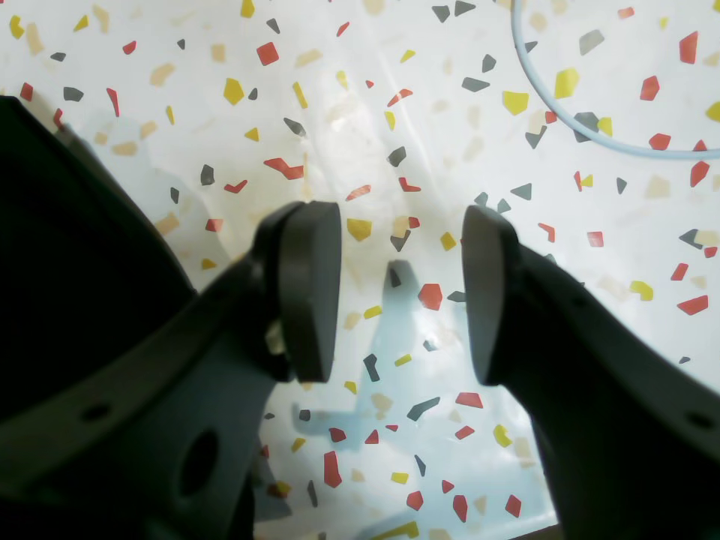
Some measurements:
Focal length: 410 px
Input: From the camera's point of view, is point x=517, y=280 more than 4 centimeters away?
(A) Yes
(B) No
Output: A
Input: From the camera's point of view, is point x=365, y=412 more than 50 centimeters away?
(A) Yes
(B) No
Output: B
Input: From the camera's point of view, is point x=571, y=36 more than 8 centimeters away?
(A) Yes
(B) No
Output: A
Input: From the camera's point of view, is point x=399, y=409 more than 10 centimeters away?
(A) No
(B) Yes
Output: B
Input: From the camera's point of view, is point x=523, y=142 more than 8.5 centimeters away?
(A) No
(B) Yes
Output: B
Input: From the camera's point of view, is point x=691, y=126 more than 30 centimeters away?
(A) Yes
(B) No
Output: B
